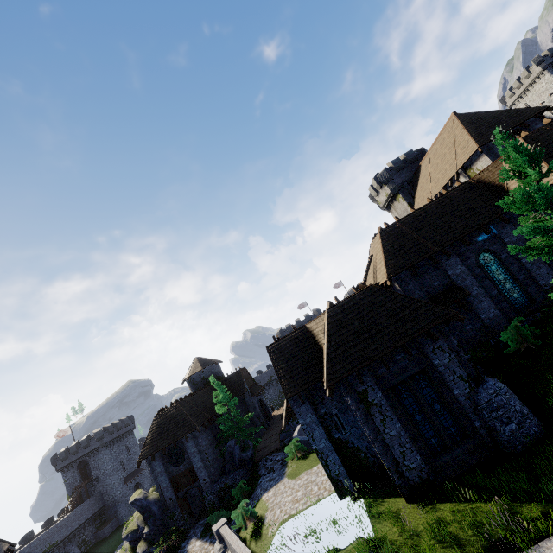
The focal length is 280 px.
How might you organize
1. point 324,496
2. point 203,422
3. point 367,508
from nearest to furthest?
point 367,508, point 324,496, point 203,422

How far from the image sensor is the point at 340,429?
15719 mm

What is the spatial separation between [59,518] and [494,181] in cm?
7575

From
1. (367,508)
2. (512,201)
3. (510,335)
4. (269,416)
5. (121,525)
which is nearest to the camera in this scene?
(512,201)

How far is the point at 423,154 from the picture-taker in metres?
39.6

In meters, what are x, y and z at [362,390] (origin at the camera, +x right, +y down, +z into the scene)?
(4.07, 5.42, 13.10)

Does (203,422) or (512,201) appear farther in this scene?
(203,422)

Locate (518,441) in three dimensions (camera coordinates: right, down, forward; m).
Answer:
(10.10, 6.92, 11.56)

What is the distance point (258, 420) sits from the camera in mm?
38688

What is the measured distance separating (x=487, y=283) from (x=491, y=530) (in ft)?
39.4

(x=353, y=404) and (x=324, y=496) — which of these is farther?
(x=324, y=496)

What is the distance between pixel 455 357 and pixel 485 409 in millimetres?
2345

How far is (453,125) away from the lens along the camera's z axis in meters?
28.3

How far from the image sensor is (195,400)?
33469 mm

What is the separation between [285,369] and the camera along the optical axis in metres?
17.2

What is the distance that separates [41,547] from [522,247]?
67897 mm

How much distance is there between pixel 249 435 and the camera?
100ft

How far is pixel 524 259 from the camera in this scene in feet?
53.1

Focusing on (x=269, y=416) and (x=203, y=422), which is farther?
(x=269, y=416)

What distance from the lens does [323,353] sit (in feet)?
54.6

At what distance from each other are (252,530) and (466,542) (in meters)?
14.7

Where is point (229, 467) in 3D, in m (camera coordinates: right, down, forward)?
(-4.63, 18.71, 27.16)

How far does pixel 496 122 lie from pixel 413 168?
579 inches
